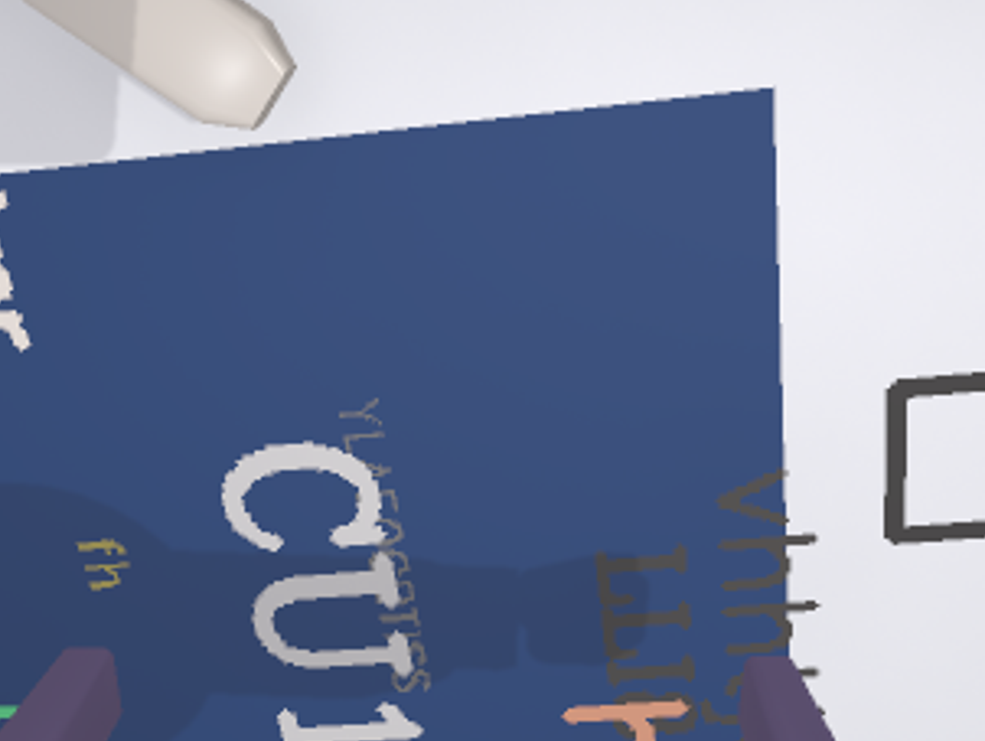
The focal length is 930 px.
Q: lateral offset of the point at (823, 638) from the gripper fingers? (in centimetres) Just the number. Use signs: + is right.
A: 6.5
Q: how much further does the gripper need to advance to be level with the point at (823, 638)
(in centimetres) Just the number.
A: 2.9
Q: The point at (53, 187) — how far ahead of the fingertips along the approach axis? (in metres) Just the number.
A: 0.036
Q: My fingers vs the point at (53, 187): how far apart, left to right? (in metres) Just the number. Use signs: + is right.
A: -0.057
